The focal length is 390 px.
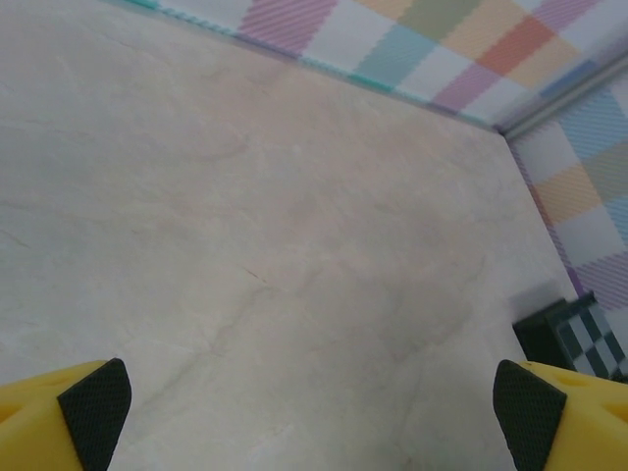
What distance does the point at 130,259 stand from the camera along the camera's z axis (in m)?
0.258

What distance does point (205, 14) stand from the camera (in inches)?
15.79

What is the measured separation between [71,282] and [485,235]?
1.635ft

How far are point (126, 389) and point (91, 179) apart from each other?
0.215 m

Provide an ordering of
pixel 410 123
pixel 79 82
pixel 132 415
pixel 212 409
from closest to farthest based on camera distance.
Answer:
pixel 132 415 < pixel 212 409 < pixel 79 82 < pixel 410 123

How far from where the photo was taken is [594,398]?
7.0 centimetres

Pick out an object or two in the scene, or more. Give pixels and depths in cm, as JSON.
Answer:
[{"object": "black-and-white checkered board", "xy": [579, 339], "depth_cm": 48.3}]

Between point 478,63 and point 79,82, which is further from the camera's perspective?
point 478,63

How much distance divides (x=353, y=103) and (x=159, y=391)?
396mm

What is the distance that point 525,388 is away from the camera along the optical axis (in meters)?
0.081

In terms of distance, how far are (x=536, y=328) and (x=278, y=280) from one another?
0.344 m

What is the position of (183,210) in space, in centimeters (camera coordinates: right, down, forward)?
(-9.6, -2.0, 29.4)

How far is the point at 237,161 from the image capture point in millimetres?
344

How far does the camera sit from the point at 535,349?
466mm

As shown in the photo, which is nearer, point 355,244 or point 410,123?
point 355,244

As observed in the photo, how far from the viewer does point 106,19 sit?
1.074ft

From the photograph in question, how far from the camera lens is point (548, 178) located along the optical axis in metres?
0.743

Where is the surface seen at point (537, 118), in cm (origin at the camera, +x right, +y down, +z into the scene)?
(44.1, -22.8, 73.5)
